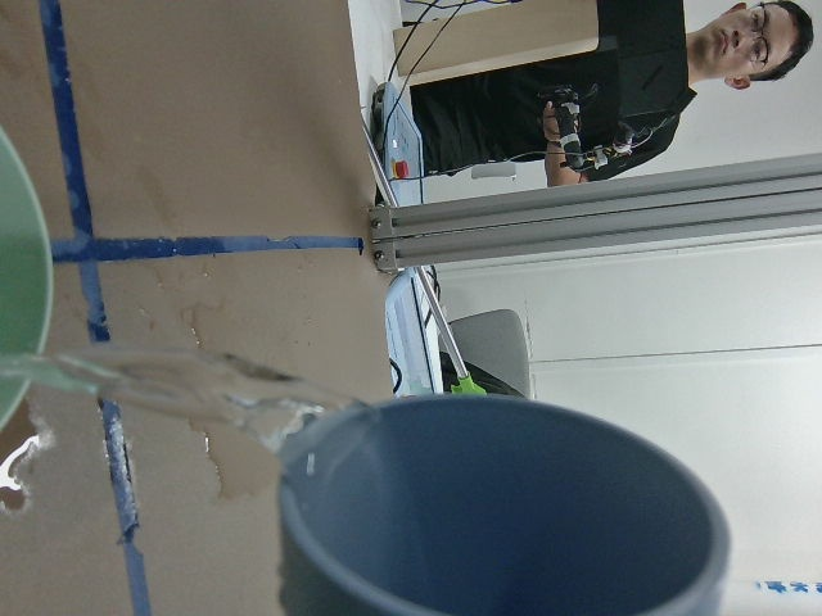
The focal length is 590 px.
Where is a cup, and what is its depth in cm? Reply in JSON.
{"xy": [438, 506], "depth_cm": 16.8}
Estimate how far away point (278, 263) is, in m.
0.419
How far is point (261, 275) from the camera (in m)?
0.395
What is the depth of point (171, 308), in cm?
30.4
